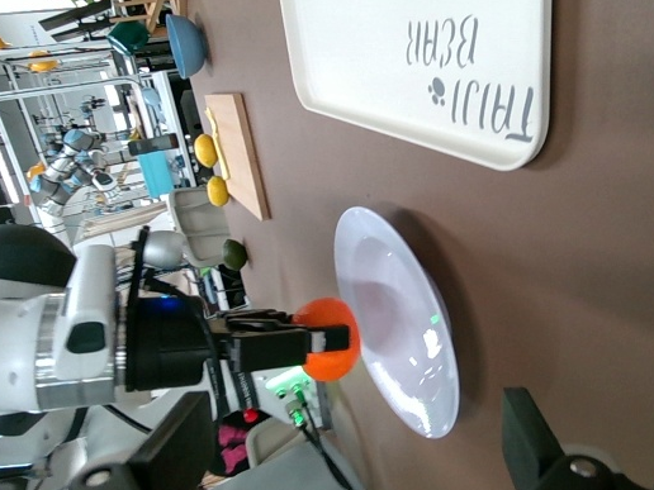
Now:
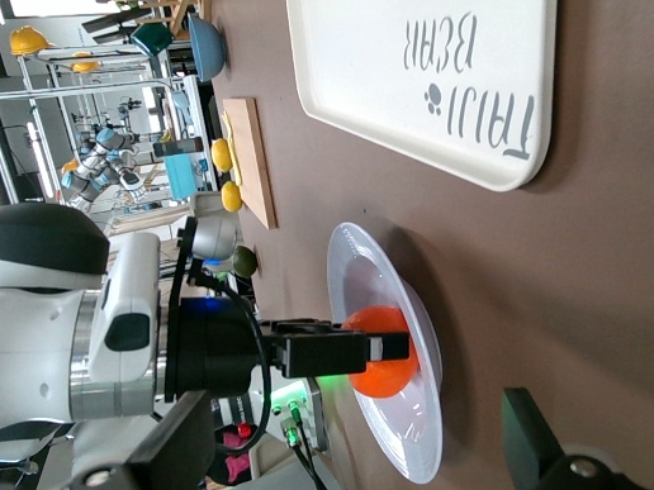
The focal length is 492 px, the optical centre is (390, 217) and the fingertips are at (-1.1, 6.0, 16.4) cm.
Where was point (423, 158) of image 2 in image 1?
[428, 144]
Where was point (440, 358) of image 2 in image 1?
[450, 325]
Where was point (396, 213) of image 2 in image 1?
[401, 196]
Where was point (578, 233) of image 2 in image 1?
[576, 202]
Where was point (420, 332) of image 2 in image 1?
[434, 301]
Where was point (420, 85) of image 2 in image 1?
[423, 79]
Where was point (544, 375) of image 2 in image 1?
[550, 327]
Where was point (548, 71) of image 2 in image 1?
[545, 65]
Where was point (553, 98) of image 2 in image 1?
[550, 88]
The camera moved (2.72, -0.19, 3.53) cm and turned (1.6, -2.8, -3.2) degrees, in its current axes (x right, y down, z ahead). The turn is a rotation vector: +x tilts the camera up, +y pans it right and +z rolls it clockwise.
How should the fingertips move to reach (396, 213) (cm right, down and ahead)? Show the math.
Same point in image 1: (401, 196)
Lens distortion: small
With the camera's turn undone = (401, 196) rotated by (-1.6, 2.8, 3.2) degrees = (426, 211)
Parallax in x = 426 - 396 = 30 px
Pixels from centre = 426 - 390 = 36 px
Depth = (focal length * move right - pixels from centre * move ahead) / parallax = (492 * 2.72 - 36 * 3.53) / 30 = (1338.24 - 127.08) / 30 = 1211.16 / 30 = 40.4 cm
Right of the camera = (x - centre x) * depth / focal length = (396 - 390) * 40.4 / 492 = 0.5 cm
Down from the camera = (y - centre y) * depth / focal length = (213 - 217) * 40.4 / 492 = -0.3 cm
From the fingertips = (right, down, depth) - fingertips = (0.5, -0.3, 40.4) - (-1.1, 6.0, 16.4) = (1.6, -6.3, 24.0) cm
Between the fingers? no
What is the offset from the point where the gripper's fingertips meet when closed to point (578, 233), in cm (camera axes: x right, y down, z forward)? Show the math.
Same point in image 1: (576, 202)
Lens distortion: small
With the camera's turn undone = (576, 202) rotated by (-1.6, 2.8, 3.2) degrees = (604, 227)
Parallax in x = 604 - 578 = 26 px
Pixels from centre = 604 - 390 = 214 px
Depth = (focal length * move right - pixels from centre * move ahead) / parallax = (492 * 2.72 - 214 * 3.53) / 26 = (1338.24 - 755.42) / 26 = 582.82 / 26 = 22.4 cm
Right of the camera = (x - centre x) * depth / focal length = (578 - 390) * 22.4 / 492 = 8.6 cm
Down from the camera = (y - centre y) * depth / focal length = (233 - 217) * 22.4 / 492 = 0.7 cm
From the fingertips = (right, down, depth) - fingertips = (8.6, 0.7, 22.4) - (-1.1, 6.0, 16.4) = (9.7, -5.3, 6.0) cm
Between the fingers? no
